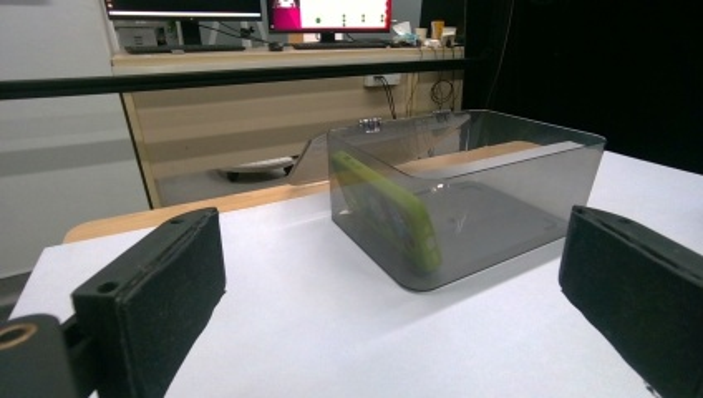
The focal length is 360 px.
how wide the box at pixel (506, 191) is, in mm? About 261 mm.
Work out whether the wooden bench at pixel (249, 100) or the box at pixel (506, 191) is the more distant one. The wooden bench.
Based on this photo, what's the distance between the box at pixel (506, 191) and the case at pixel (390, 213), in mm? About 94 mm.
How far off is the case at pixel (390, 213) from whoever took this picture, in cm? About 28.0 cm.
